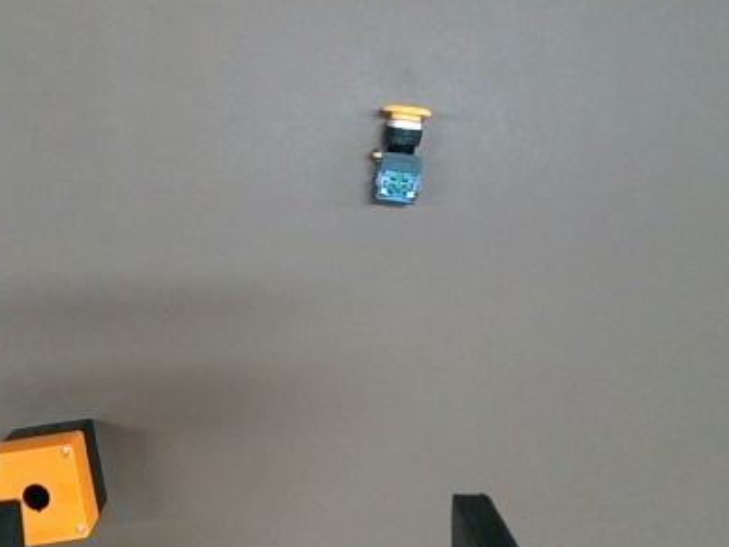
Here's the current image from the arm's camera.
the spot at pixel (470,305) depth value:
631 mm
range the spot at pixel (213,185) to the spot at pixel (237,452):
231 mm
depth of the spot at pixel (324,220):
607 mm
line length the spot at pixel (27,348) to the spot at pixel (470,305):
379 mm
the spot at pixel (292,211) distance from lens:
603 mm
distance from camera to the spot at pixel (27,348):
595 mm
